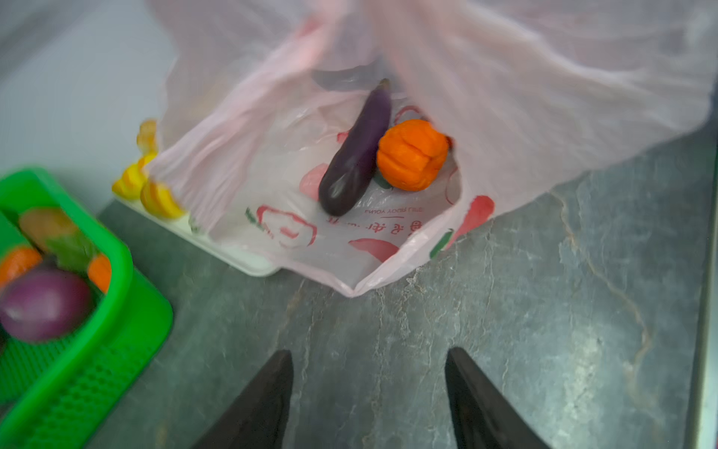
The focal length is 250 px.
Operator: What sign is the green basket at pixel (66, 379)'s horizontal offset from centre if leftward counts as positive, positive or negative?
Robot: positive
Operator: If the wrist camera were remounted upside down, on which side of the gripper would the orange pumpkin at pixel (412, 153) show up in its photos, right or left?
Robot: left
